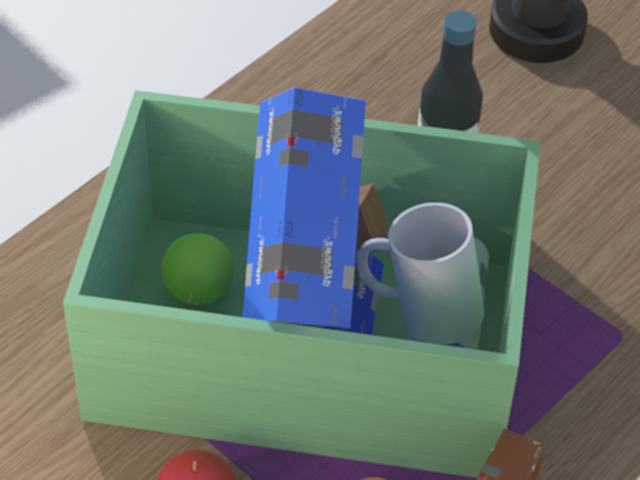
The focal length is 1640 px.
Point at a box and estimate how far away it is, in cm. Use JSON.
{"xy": [305, 210], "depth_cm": 135.8}
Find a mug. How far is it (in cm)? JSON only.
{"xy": [431, 285], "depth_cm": 141.2}
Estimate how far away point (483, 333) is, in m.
1.563
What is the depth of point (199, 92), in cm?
282.1
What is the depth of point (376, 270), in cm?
154.5
